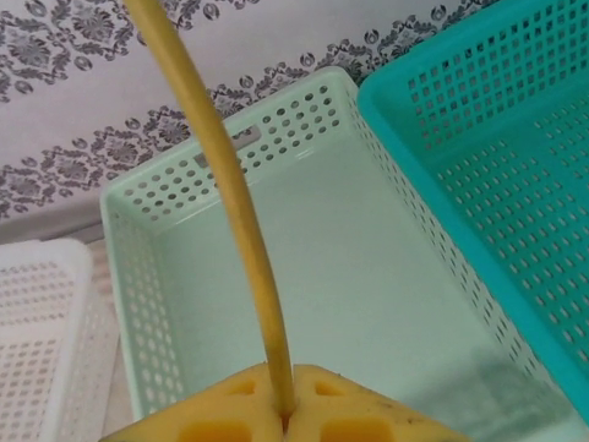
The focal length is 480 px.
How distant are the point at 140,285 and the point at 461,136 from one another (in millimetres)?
316

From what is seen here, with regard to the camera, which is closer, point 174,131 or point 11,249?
point 11,249

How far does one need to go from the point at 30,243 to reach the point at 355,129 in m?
0.314

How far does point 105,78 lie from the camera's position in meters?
0.413

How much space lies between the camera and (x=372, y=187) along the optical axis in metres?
0.452

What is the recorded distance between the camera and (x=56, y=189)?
20.34 inches

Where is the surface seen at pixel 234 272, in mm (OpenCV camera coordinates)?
(-57, 48, 454)

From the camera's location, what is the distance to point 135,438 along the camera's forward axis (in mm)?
66

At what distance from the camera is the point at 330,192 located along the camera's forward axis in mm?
464

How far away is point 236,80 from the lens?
437 millimetres

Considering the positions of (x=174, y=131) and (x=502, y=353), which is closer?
(x=502, y=353)

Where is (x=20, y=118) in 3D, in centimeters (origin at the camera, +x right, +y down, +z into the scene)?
(-25.2, -9.5, 43.2)

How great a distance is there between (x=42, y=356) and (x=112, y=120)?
0.241 m

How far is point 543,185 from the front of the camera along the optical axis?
40.3 centimetres

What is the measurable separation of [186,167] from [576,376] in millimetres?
350

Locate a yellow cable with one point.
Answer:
[221, 143]

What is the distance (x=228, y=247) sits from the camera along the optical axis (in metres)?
0.470

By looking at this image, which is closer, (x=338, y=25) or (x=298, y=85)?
(x=338, y=25)
